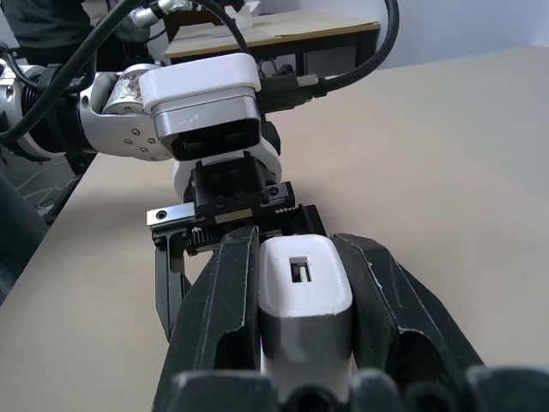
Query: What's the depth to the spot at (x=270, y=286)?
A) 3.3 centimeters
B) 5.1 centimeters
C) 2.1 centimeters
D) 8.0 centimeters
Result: D
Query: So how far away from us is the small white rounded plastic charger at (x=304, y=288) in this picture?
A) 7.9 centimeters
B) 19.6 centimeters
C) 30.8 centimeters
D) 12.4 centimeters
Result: A
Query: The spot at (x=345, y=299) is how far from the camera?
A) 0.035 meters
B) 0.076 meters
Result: B
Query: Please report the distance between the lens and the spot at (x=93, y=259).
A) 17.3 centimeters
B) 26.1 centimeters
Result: B
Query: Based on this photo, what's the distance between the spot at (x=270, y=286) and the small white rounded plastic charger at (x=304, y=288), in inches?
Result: 0.3 inches
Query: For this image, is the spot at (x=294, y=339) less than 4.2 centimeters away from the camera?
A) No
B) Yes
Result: A
